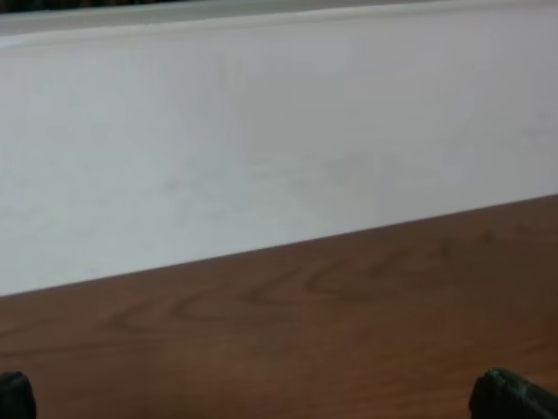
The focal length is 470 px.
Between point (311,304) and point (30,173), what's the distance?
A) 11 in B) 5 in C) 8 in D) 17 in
D
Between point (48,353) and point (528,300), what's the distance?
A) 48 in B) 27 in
B
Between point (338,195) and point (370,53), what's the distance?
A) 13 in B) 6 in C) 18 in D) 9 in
D
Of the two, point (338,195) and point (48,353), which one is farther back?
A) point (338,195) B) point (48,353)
A
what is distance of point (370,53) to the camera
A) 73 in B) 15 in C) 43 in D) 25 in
D
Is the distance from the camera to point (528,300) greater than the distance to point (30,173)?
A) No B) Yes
B
